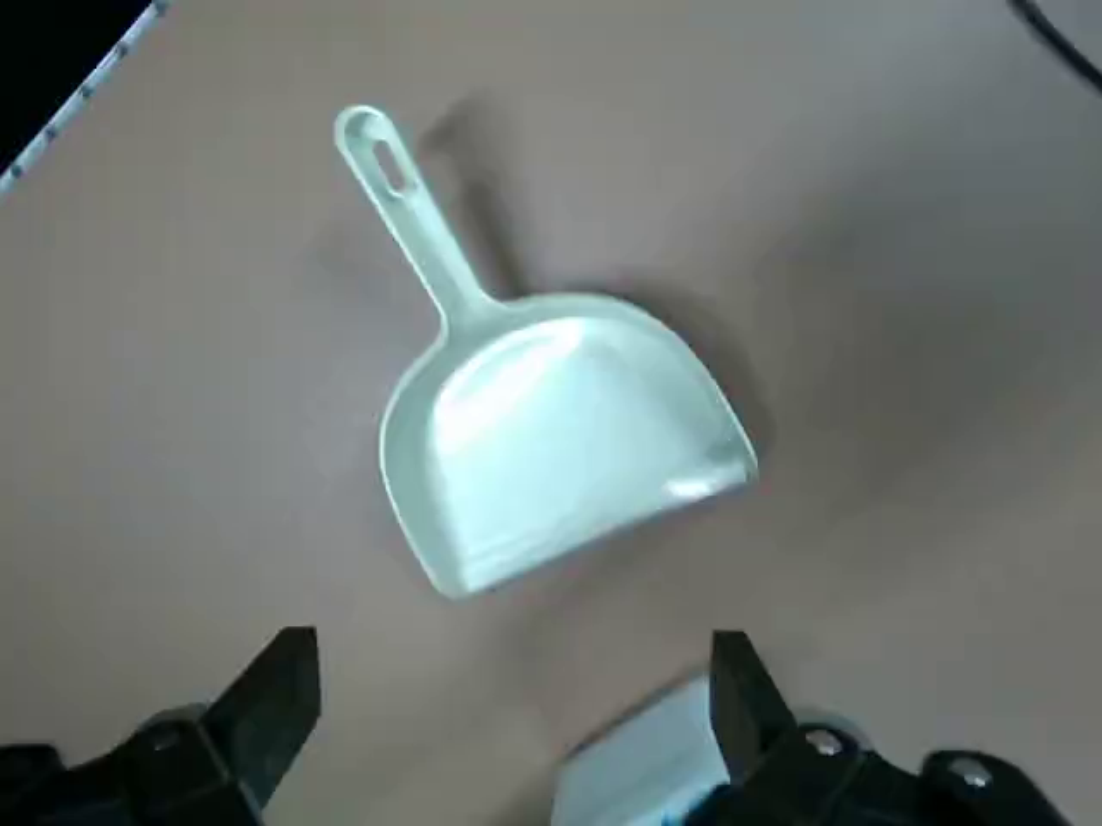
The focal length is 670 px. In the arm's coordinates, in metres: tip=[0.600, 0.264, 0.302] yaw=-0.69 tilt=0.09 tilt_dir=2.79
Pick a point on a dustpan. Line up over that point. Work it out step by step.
Dustpan: pixel (551, 431)
Where the gripper would land: (587, 427)
Gap right in the picture ≈ -0.024 m
Gap up in the picture ≈ -0.003 m
Picture right, in the arm's axes = (cos(yaw), sin(yaw)) = (cos(-0.69), sin(-0.69)) = (0.771, -0.637)
Picture up, in the arm's axes = (-sin(yaw), cos(yaw)) = (0.637, 0.771)
Move = gap right × picture right + gap up × picture up = -0.024 × (0.771, -0.637) + (-0.003) × (0.637, 0.771) = (-0.020, 0.013) m
Target = tip + move = (0.600, 0.264) + (-0.020, 0.013) = (0.580, 0.277) m
Distance to move = √((-0.020)² + 0.013²) = 0.024 m
Lined up already (within 0.02 m)? 0.024 ≥ 0.02, so no
